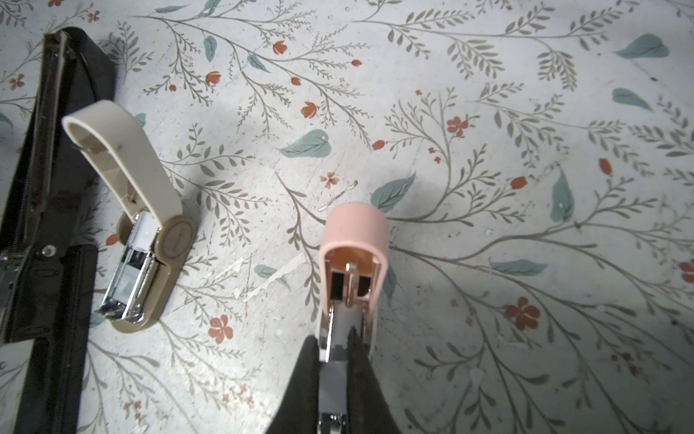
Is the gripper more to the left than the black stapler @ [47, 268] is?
No.
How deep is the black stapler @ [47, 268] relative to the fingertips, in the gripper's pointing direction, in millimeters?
44
